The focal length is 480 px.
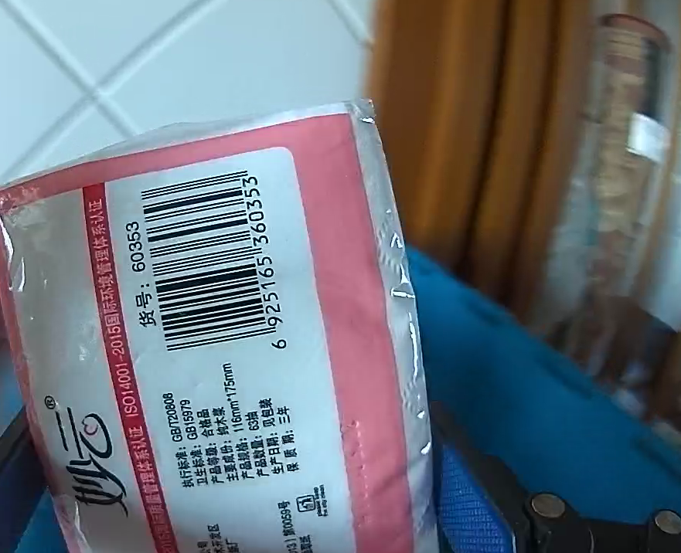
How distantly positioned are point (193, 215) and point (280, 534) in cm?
6.4

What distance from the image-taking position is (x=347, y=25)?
757 mm

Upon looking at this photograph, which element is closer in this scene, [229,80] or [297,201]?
[297,201]

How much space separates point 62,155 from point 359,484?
74.0 cm

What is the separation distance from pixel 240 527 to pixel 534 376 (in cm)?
36.7

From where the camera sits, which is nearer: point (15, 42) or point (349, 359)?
point (349, 359)

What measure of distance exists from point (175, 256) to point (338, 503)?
0.057 m

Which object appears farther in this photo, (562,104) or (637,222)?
(637,222)

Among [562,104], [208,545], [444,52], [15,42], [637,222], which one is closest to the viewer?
[208,545]

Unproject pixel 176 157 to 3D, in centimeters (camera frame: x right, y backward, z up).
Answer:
(-2.9, -8.0, 2.2)

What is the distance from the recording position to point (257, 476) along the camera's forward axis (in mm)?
83

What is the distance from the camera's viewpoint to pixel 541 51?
0.779 m

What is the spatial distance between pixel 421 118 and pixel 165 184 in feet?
2.465

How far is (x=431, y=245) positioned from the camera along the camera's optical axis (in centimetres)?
84.1

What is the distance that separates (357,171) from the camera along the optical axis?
0.087 meters

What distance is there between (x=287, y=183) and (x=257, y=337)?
0.092ft

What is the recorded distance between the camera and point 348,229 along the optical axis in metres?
0.086

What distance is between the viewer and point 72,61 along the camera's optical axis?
58.9 centimetres

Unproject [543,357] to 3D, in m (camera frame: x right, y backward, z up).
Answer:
(0.181, -0.389, -0.069)

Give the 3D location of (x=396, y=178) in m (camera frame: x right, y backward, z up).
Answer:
(0.099, -0.793, 0.163)

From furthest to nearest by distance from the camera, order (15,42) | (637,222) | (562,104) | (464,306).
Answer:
(637,222) > (562,104) > (15,42) > (464,306)

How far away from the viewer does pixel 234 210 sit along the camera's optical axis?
82 millimetres

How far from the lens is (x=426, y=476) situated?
91mm
